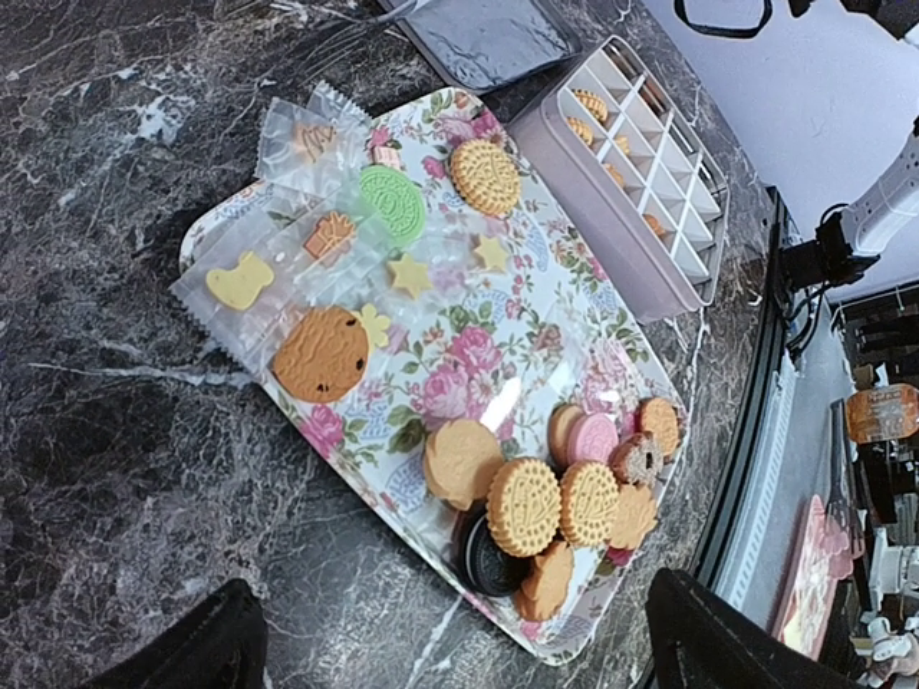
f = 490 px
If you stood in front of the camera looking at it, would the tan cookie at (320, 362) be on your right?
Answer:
Yes
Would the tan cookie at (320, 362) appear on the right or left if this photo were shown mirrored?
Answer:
Right
